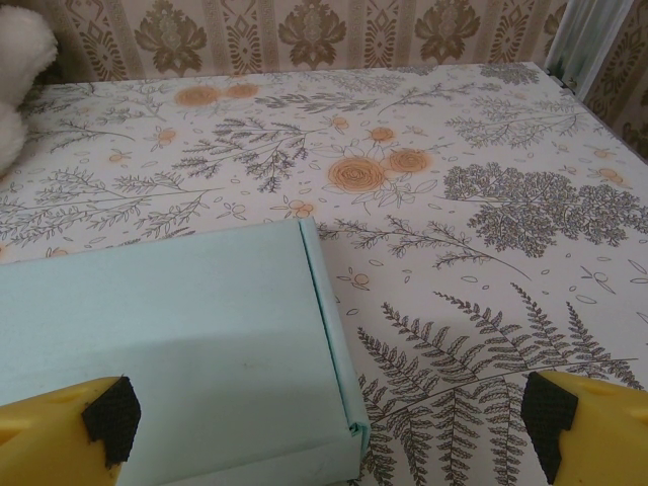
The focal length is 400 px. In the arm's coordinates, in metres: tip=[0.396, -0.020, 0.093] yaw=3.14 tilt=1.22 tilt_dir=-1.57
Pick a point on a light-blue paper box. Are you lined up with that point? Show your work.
Light-blue paper box: pixel (219, 321)
Spot straight below the gripper: (332, 446)
Offset right in the picture: about -0.041 m
Offset up in the picture: about 0.043 m
Picture right, in the arm's axes = (cos(yaw), sin(yaw)) = (cos(3.14), sin(3.14)) = (-1.000, 0.002)
Picture up, in the arm's axes = (-sin(yaw), cos(yaw)) = (-0.002, -1.000)
Move = offset right * picture right + offset up * picture up = -0.041 * (-1.000, 0.002) + 0.043 * (-0.002, -1.000) = (0.041, -0.043) m
New position = tip + move = (0.396, -0.020) + (0.041, -0.043) = (0.437, -0.063) m
Distance to move = sqrt(0.041^2 + (-0.043)^2) = 0.059 m
Lined up (within 0.02 m)? 0.059 >= 0.02, so no
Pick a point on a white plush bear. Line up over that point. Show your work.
White plush bear: pixel (27, 43)
Spot straight below the gripper: (332, 446)
Offset right in the picture: about -0.247 m
Offset up in the picture: about 0.312 m
Picture right, in the arm's axes = (cos(yaw), sin(yaw)) = (cos(3.14), sin(3.14)) = (-1.000, 0.002)
Picture up, in the arm's axes = (-sin(yaw), cos(yaw)) = (-0.002, -1.000)
Move = offset right * picture right + offset up * picture up = -0.247 * (-1.000, 0.002) + 0.312 * (-0.002, -1.000) = (0.246, -0.312) m
New position = tip + move = (0.396, -0.020) + (0.246, -0.312) = (0.642, -0.332) m
Distance to move = sqrt(0.246^2 + (-0.312)^2) = 0.397 m
Lined up already (within 0.02 m)? 0.397 >= 0.02, so no
